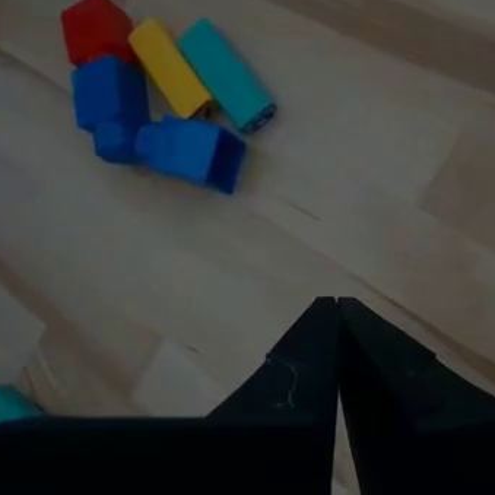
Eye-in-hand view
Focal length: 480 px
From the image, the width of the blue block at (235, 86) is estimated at twenty-five millimetres.
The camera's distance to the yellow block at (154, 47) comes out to two hundred eighty-eight millimetres.
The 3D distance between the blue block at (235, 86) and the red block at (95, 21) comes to one hundred two millimetres.
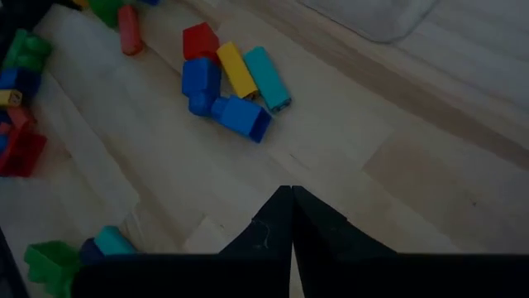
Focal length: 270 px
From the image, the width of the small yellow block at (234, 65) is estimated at twenty-two millimetres.
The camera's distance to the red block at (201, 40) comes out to three hundred millimetres.
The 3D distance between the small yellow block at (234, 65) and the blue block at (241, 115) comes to seventy millimetres.
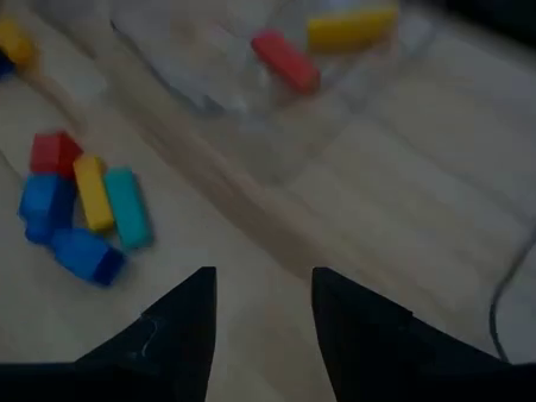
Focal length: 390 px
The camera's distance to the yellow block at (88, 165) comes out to three hundred fifty millimetres.
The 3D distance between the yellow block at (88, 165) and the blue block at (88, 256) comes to ninety-five millimetres.
